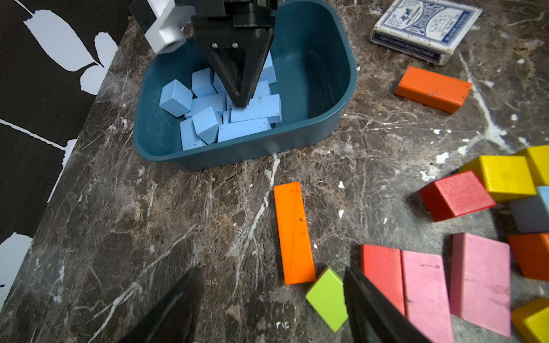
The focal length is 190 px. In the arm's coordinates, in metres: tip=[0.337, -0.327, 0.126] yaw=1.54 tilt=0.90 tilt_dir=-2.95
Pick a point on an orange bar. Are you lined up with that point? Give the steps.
Orange bar: pixel (298, 263)
Where the gripper would land if it went straight down: (297, 264)
Gap right in the image ≈ 0.000 m
Gap up in the image ≈ 0.001 m
Image right, in the arm's axes = (cos(yaw), sin(yaw)) = (cos(1.54), sin(1.54)) = (0.031, 1.000)
Image up, in the arm's axes = (-sin(yaw), cos(yaw)) = (-1.000, 0.031)
Move = gap right × image right + gap up × image up = 0.000 × (0.031, 1.000) + 0.001 × (-1.000, 0.031) = (-0.001, 0.000) m
New position = tip + move = (0.337, -0.327) + (-0.001, 0.000) = (0.336, -0.327) m
Distance to move = √((-0.001)² + 0.000²) = 0.001 m
Lined up (within 0.02 m)? 0.001 < 0.02, so yes
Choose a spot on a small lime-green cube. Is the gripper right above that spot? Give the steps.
Small lime-green cube: pixel (324, 294)
Where the gripper would land if it went straight down: (297, 264)
Gap right in the image ≈ 0.023 m
Gap up in the image ≈ -0.019 m
Image right, in the arm's axes = (cos(yaw), sin(yaw)) = (cos(1.54), sin(1.54)) = (0.031, 1.000)
Image up, in the arm's axes = (-sin(yaw), cos(yaw)) = (-1.000, 0.031)
Move = gap right × image right + gap up × image up = 0.023 × (0.031, 1.000) + (-0.019) × (-1.000, 0.031) = (0.020, 0.022) m
New position = tip + move = (0.337, -0.327) + (0.020, 0.022) = (0.357, -0.305) m
Distance to move = √(0.020² + 0.022²) = 0.030 m
Lined up (within 0.02 m)? 0.030 ≥ 0.02, so no
